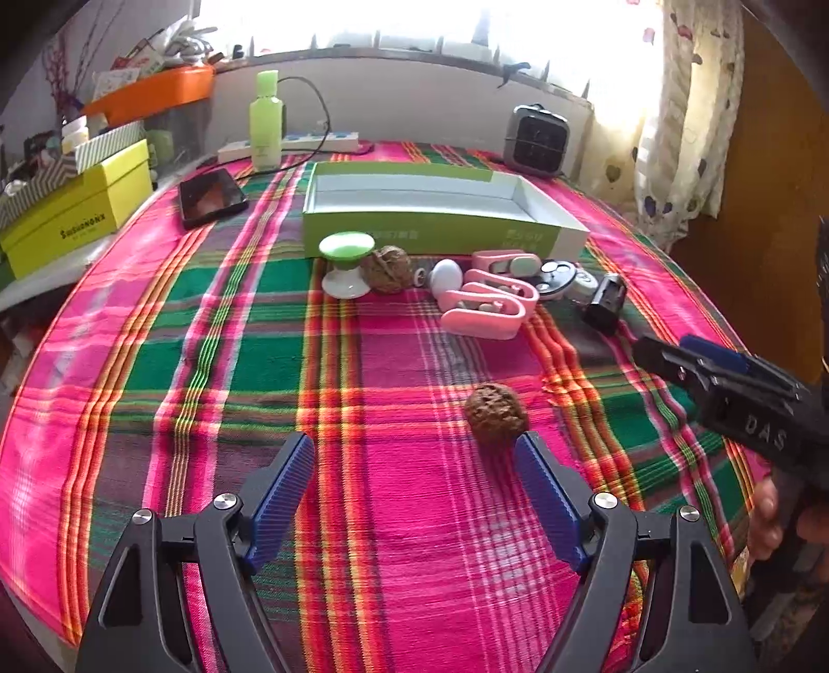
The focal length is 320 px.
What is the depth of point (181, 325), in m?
0.16
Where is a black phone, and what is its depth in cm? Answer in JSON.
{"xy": [208, 197], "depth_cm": 26.8}
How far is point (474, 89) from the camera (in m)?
0.54
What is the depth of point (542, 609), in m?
0.09
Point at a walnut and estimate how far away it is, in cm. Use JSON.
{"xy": [493, 410], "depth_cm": 12.5}
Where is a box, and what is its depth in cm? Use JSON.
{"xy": [476, 206], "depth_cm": 31.5}
